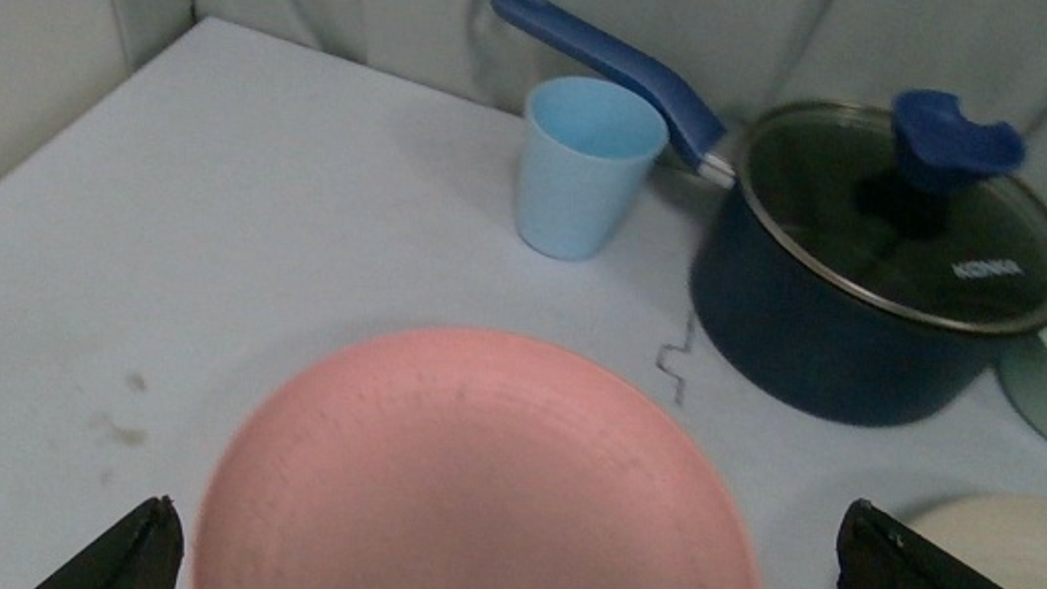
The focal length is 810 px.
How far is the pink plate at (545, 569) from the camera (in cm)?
32.9
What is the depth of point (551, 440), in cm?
39.6
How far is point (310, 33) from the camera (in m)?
0.591
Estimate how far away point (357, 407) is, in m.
0.388
